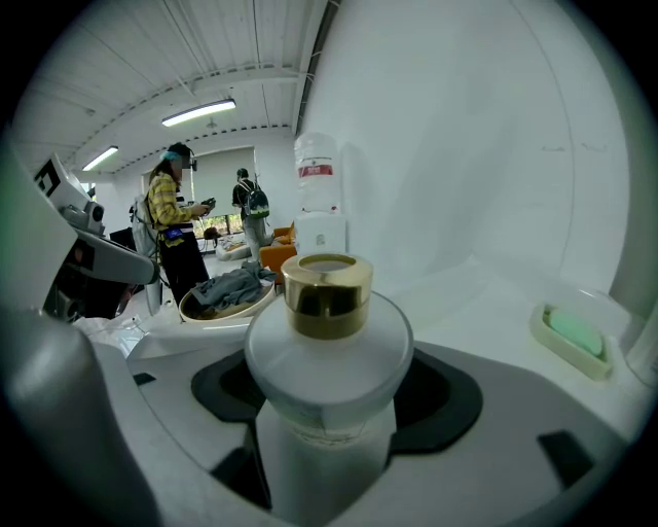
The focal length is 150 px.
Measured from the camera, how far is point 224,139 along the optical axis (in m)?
2.791

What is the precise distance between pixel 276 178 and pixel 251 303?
3.664 m

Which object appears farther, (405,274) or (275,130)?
(275,130)

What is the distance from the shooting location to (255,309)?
740 mm

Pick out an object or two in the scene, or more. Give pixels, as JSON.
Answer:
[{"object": "frosted bottle", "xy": [327, 354]}]

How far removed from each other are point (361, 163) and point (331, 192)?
26.3 centimetres

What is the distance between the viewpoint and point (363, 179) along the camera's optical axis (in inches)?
27.08

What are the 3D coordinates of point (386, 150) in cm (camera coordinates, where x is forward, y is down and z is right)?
(48.7, -42.1, 20.8)

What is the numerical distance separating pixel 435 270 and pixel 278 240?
241.6cm

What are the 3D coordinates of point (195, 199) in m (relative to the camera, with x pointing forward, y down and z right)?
(3.189, -1.710, -3.567)

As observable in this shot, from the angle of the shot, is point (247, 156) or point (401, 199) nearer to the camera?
point (401, 199)

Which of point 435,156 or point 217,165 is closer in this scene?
point 435,156

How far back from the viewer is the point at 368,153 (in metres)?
0.605

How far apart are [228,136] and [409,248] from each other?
15.588ft

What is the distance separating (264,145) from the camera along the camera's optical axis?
311.1 cm

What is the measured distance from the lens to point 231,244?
324.3 cm

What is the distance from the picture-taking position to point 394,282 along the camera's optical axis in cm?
56.5

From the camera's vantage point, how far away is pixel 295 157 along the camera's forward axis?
2.754 feet
